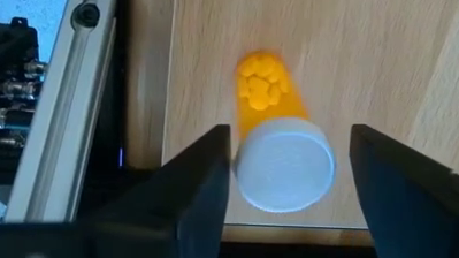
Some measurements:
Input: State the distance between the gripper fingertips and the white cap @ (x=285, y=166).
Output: 0.013 meters
